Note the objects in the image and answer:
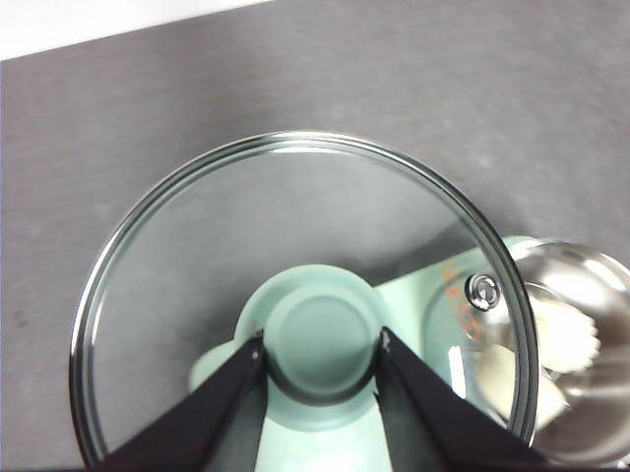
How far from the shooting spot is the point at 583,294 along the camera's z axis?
353 mm

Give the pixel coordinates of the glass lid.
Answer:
(246, 246)

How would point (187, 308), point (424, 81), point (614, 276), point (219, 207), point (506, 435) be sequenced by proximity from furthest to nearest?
point (424, 81) → point (219, 207) → point (187, 308) → point (614, 276) → point (506, 435)

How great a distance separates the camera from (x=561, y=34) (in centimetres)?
58.6

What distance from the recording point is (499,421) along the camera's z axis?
0.302 meters

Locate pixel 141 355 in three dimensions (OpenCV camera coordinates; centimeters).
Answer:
(-16.5, 10.9, 40.9)

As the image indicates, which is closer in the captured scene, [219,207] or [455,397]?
[455,397]

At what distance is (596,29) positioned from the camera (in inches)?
23.47

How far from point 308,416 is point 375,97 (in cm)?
46.5

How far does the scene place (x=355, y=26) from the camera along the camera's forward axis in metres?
0.551

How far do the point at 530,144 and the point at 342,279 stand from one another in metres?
0.488

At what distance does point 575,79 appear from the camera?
0.566 meters

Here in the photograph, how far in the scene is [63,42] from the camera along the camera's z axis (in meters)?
0.492

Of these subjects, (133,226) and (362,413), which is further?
(133,226)

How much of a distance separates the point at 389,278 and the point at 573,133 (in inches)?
11.85

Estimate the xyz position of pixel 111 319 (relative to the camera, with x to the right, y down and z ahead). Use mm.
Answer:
(-195, 77, 416)

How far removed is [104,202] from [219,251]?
0.408ft

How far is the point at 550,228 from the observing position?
0.499m
